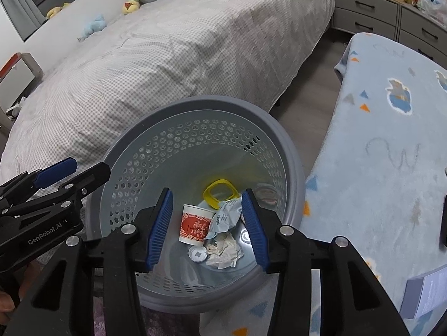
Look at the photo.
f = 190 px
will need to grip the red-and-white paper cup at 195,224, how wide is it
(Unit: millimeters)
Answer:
57 millimetres.
